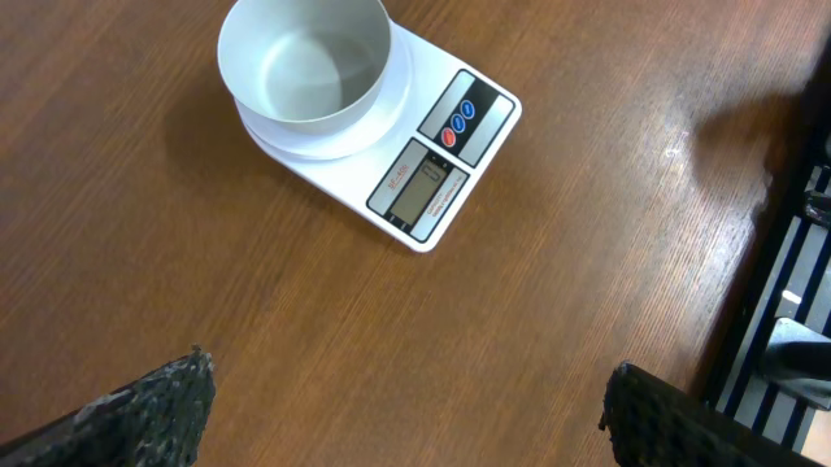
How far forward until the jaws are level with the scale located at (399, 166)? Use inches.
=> 9.8 inches.
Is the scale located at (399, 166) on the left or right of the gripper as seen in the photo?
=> Left.
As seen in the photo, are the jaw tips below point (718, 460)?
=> No.
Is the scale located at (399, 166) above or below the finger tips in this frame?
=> Above.
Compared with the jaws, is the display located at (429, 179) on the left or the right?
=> Right.
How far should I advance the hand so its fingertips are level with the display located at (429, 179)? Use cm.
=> 24.6 centimeters.
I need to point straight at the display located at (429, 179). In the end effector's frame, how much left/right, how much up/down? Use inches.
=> Right by 0.4 inches, down by 1.4 inches.
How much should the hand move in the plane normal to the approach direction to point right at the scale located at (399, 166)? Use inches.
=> Left by 0.5 inches, down by 1.0 inches.
